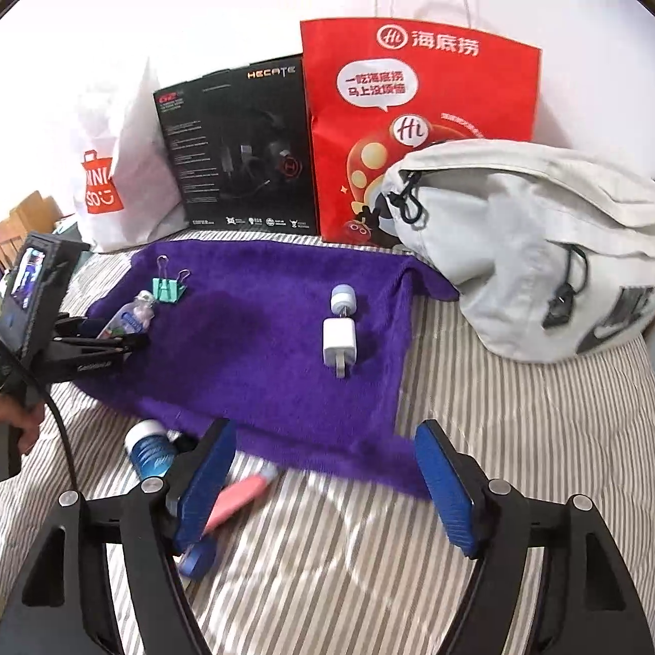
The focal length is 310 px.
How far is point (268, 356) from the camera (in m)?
0.268
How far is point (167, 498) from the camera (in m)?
0.068
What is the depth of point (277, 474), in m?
0.208
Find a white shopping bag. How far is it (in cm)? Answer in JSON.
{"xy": [128, 196], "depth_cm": 33.3}
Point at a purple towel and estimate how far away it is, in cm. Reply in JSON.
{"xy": [237, 351], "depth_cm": 27.4}
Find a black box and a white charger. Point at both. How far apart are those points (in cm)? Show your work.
Black box: at (234, 128), depth ≈ 28.9 cm
White charger: at (338, 330), depth ≈ 24.7 cm
Difference in the image plane ≈ 26.9 cm
Depth difference = 28.9 - 24.7 = 4.2 cm
Distance = sqrt(difference in the image plane^2 + depth difference^2) = sqrt(26.9^2 + 4.2^2) = 27.2 cm
